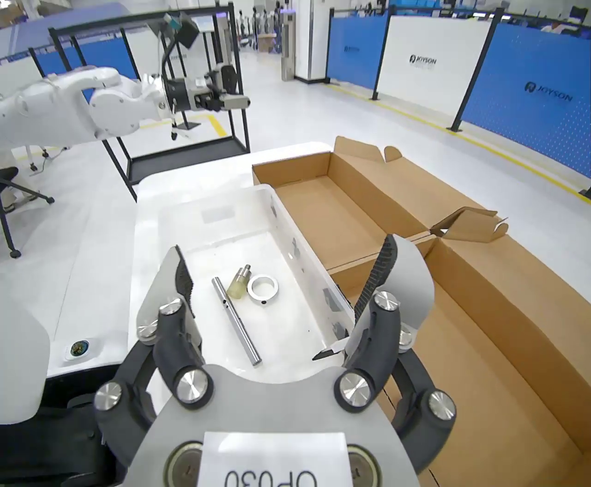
| the point at (72, 140) depth (from camera) (meters) | 0.37 |
| sensor-to-point at (499, 210) distance (meters) | 1.47 |
| the point at (122, 195) z distance from camera (meters) | 1.74 |
| the point at (465, 205) to the point at (426, 63) straight line (meters) | 3.00 |
